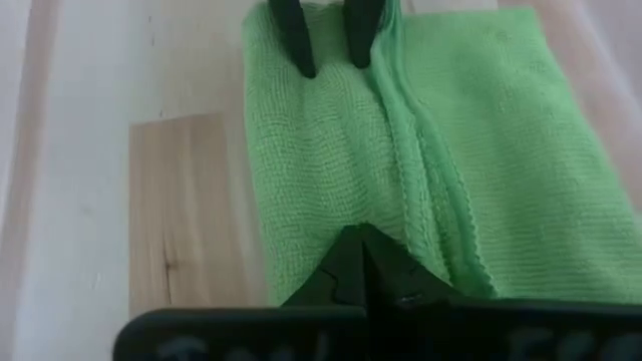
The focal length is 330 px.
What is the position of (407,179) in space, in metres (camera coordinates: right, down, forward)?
(0.030, -0.001, 0.114)

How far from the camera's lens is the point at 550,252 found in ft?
0.357

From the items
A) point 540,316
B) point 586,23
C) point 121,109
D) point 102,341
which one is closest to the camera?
point 540,316

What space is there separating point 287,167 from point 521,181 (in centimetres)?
8.6

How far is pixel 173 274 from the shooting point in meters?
0.112

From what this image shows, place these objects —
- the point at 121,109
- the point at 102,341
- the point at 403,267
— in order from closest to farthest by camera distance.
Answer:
the point at 403,267 → the point at 102,341 → the point at 121,109

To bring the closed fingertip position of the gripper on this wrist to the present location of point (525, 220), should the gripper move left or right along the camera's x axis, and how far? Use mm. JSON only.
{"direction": "right", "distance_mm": 61}

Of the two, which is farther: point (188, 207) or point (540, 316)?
point (188, 207)

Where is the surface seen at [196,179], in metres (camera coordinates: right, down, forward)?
(-0.048, -0.001, 0.124)

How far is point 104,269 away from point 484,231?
0.435 ft

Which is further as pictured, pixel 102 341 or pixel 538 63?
pixel 538 63

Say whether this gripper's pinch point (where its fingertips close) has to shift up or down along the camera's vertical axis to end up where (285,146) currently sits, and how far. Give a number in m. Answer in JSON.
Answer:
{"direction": "up", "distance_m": 0.031}

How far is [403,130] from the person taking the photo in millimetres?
122

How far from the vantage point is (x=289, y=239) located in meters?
0.110

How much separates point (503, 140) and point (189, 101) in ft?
0.416

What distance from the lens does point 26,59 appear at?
138 mm

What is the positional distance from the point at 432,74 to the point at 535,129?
46 millimetres

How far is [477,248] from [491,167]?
0.033 m

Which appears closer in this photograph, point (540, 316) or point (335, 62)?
point (540, 316)

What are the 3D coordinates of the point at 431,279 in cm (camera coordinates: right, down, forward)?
(2.3, 2.1, 6.9)

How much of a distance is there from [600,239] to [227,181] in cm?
13.1

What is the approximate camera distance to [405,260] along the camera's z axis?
0.258ft

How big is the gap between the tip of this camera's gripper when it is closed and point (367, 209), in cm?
1.2

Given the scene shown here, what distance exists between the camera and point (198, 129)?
0.430ft

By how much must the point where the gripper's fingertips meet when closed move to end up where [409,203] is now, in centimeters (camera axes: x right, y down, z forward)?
(1.9, -1.1, 0.2)

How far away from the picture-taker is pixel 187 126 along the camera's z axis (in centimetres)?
13.1

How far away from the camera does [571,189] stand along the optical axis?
0.368 ft
